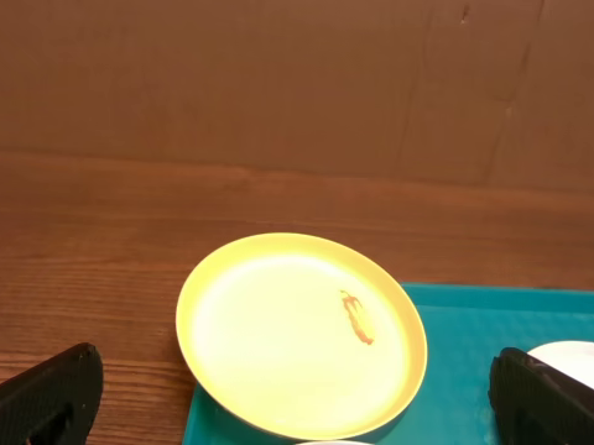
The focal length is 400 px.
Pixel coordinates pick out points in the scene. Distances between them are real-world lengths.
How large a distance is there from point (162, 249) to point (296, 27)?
332 mm

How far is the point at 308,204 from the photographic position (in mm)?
524

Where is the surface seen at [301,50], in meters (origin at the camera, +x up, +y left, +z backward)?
(0.231, -0.006, -0.536)

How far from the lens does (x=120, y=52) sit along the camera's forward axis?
0.534 meters

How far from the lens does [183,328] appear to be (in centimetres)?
27.6

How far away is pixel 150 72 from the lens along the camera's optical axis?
546 millimetres

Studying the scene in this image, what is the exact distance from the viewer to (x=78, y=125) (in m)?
0.579

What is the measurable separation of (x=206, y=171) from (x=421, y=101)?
0.324 m

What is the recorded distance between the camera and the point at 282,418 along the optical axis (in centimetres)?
25.4

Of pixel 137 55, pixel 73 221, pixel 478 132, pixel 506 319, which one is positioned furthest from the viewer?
pixel 478 132

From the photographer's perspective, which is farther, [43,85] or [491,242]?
[43,85]

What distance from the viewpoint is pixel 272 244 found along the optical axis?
0.358 metres

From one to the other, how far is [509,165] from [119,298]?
57.6cm

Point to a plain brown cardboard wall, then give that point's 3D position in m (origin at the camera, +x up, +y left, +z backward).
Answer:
[209,74], at (0.202, 0.120, -0.549)

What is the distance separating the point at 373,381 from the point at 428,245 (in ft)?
0.719

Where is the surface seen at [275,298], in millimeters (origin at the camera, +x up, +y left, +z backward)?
(-63, 18, -331)

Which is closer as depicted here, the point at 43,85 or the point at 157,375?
the point at 157,375

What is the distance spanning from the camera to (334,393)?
275 millimetres
